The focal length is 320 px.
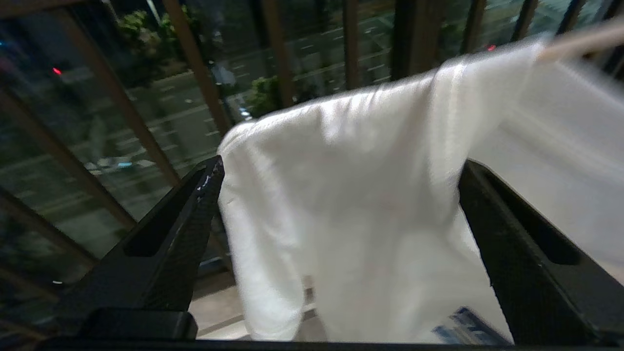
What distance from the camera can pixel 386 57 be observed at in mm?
655

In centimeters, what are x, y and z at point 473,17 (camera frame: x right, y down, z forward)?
(32.0, -32.4, 63.6)

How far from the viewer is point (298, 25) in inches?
21.58

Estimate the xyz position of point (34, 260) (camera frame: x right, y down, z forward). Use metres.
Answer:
(-0.625, 0.182, 0.706)

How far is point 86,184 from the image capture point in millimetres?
614

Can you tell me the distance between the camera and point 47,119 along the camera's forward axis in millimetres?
511

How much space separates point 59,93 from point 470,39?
2.519 feet

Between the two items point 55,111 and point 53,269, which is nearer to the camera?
point 55,111

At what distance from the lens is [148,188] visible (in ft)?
2.209

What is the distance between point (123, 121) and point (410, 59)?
558mm

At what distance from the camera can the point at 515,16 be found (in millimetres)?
671

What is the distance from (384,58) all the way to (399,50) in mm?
32

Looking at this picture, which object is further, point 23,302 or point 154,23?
point 23,302

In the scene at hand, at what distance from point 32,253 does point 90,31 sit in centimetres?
53.5

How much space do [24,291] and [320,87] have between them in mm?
849

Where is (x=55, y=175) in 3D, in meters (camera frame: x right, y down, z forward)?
(-0.476, -0.007, 0.581)

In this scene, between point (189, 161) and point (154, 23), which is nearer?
point (154, 23)

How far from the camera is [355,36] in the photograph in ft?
1.930

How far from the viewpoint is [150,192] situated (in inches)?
26.90

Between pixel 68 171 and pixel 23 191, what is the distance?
8.8 cm

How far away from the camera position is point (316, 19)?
55.1 centimetres
